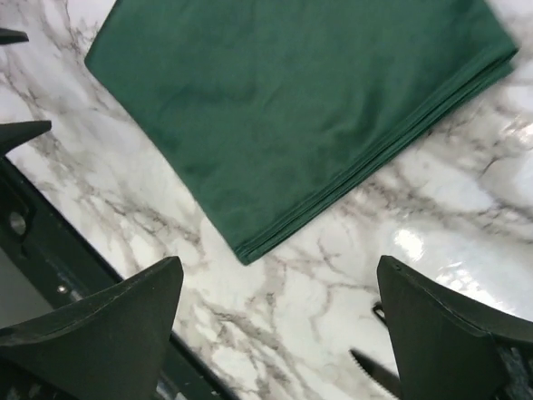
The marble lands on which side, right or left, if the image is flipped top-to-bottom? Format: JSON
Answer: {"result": "right"}
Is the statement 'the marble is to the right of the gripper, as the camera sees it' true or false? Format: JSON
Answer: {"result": "true"}
